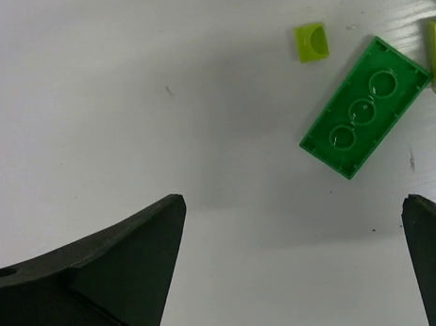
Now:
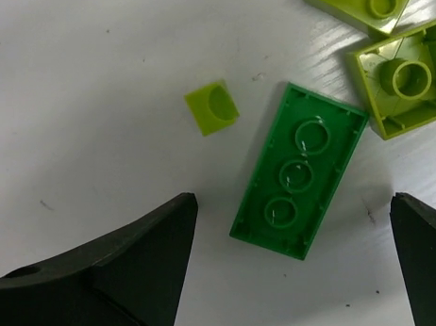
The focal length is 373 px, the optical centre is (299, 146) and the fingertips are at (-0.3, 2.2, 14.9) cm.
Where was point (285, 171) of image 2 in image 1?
[354, 106]
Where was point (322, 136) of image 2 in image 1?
[390, 85]
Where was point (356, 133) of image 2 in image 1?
[418, 88]
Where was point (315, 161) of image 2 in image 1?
[379, 103]
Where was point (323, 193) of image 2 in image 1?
[379, 130]
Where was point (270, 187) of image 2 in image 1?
[339, 116]
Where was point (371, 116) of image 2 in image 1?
[434, 77]
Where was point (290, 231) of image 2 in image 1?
[345, 154]
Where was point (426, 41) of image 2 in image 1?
out of view
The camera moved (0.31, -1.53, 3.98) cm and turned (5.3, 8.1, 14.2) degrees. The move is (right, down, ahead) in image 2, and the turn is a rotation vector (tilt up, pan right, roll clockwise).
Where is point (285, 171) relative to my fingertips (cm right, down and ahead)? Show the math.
In image 1: (354, 106)
Lens distortion: small
Corrected for the turn = (354, 106) rotated by (-5.3, -8.1, -14.2) degrees = (294, 135)
Disparity in y = 135 - 171 = -36 px
Pixels from centre = 135 - 146 = -11 px
Depth = (focal length * move down - pixels from centre * move ahead) / disparity = (373 * (-1.53) - (-11) * 3.98) / (-36) = (-570.69 - (-43.78)) / (-36) = -526.91 / (-36) = 14.6 cm
Right of the camera = (x - centre x) * depth / focal length = (285 - 299) * 14.6 / 373 = -0.5 cm
Down from the camera = (y - centre y) * depth / focal length = (171 - 146) * 14.6 / 373 = 1.0 cm
From the fingertips = (right, down, depth) - fingertips = (-0.5, 1.0, 14.6) - (-0.3, 2.2, 14.9) = (-0.2, -1.2, -0.3) cm
Would closing now pinch that exact spot? maybe
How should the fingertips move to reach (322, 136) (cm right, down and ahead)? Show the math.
In image 1: (390, 85)
Lens distortion: small
Corrected for the turn = (390, 85) rotated by (-5.3, -8.1, -14.2) degrees = (323, 107)
Disparity in y = 107 - 136 = -29 px
Pixels from centre = 107 - 146 = -39 px
Depth = (focal length * move down - pixels from centre * move ahead) / disparity = (373 * (-1.53) - (-39) * 3.98) / (-29) = (-570.69 - (-155.22)) / (-29) = -415.47 / (-29) = 14.3 cm
Right of the camera = (x - centre x) * depth / focal length = (322 - 299) * 14.3 / 373 = 0.9 cm
Down from the camera = (y - centre y) * depth / focal length = (136 - 146) * 14.3 / 373 = -0.4 cm
From the fingertips = (right, down, depth) - fingertips = (0.9, -0.4, 14.3) - (-0.3, 2.2, 14.9) = (1.2, -2.6, -0.6) cm
Would closing now pinch that exact spot? no
